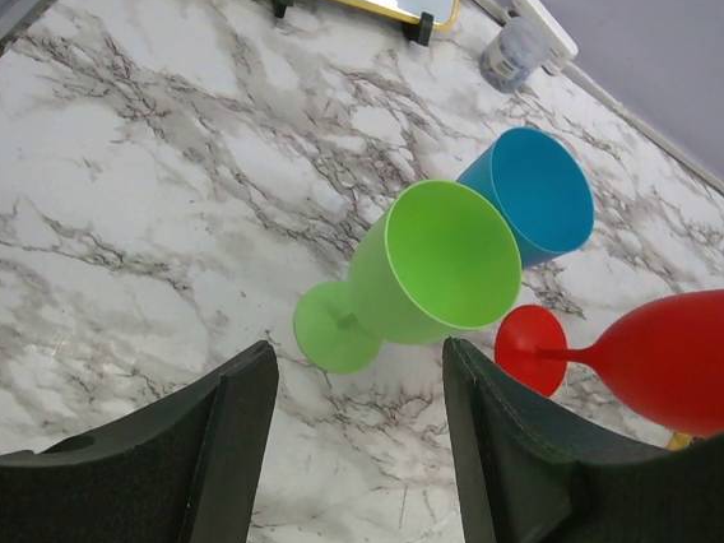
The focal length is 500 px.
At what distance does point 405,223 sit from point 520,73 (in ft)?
1.19

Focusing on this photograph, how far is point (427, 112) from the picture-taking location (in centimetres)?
51.8

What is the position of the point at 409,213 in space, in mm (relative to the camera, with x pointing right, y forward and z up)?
(27, 279, 32)

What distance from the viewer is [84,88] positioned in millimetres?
377

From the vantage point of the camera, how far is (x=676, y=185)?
2.234 feet

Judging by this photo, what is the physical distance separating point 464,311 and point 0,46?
14.56 inches

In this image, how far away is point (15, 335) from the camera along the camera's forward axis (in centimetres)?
30.8

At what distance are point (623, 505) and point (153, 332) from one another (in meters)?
0.34

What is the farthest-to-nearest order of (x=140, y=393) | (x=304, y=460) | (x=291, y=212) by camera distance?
1. (x=291, y=212)
2. (x=304, y=460)
3. (x=140, y=393)

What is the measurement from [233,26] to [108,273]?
0.25 meters

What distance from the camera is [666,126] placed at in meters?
0.71

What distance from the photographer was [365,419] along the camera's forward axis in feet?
1.25

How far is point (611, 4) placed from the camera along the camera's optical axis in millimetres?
603

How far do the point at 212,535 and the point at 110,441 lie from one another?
0.098 ft

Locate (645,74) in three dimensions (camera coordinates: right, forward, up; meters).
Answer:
(0.382, 0.659, 0.265)

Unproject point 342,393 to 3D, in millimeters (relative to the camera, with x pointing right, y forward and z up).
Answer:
(-15, 380, -93)

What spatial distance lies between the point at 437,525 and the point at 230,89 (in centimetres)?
39.1

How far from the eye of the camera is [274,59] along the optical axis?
45.8 cm

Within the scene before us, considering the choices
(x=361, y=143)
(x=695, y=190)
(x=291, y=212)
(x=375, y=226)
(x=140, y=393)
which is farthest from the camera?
(x=695, y=190)

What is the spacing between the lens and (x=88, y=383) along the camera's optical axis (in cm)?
31.5

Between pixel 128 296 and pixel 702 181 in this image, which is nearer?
pixel 128 296

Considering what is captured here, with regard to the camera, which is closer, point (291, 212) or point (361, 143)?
point (291, 212)

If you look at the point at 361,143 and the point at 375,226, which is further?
the point at 361,143
